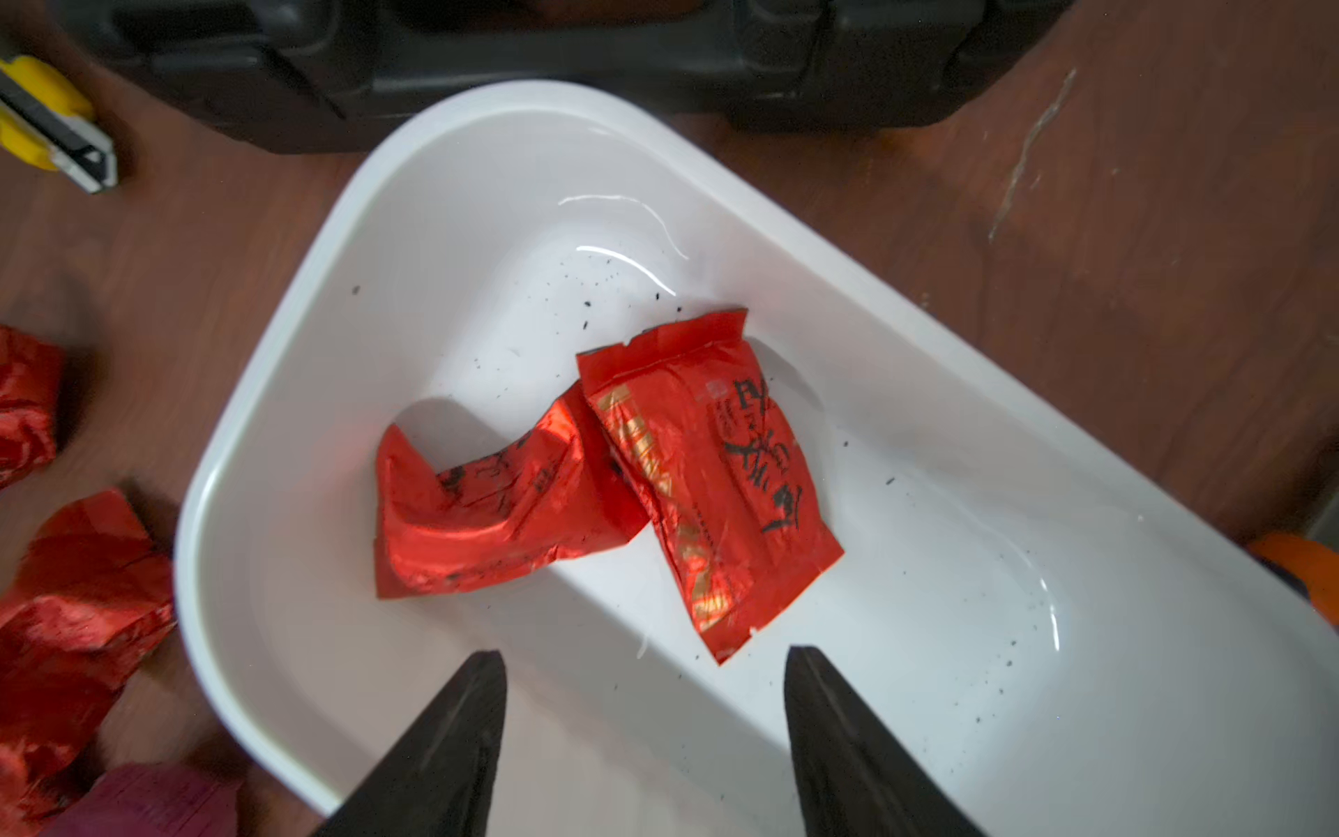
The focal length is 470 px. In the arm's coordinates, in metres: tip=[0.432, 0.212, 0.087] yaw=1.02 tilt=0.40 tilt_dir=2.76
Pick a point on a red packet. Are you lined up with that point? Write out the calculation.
Red packet: at (676, 390)
Going straight down, the gripper lands at: (664, 552)
Error right in the image ≈ 0.003 m
Error up in the image ≈ 0.054 m
Image right, in the arm's axes = (cos(yaw), sin(yaw)) = (cos(1.02), sin(1.02)) = (0.523, 0.852)
Image up, in the arm's axes = (-sin(yaw), cos(yaw)) = (-0.852, 0.523)
Move = error right × image right + error up × image up = 0.003 × (0.523, 0.852) + 0.054 × (-0.852, 0.523) = (-0.044, 0.031) m
Target = tip + move = (0.432, 0.212) + (-0.044, 0.031) = (0.388, 0.243) m
Distance to move = √((-0.044)² + 0.031²) = 0.054 m
Lined up (within 0.02 m)? 0.054 ≥ 0.02, so no
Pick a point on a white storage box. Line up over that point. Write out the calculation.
White storage box: at (1095, 669)
Going straight down, the gripper lands at: (664, 552)
Error right in the image ≈ 0.142 m
Error up in the image ≈ -0.030 m
Image right, in the arm's axes = (cos(yaw), sin(yaw)) = (cos(1.02), sin(1.02)) = (0.523, 0.852)
Image up, in the arm's axes = (-sin(yaw), cos(yaw)) = (-0.852, 0.523)
Move = error right × image right + error up × image up = 0.142 × (0.523, 0.852) + (-0.030) × (-0.852, 0.523) = (0.100, 0.105) m
Target = tip + move = (0.432, 0.212) + (0.100, 0.105) = (0.532, 0.317) m
Distance to move = √(0.100² + 0.105²) = 0.145 m
Lined up already (within 0.02 m)? 0.145 ≥ 0.02, so no
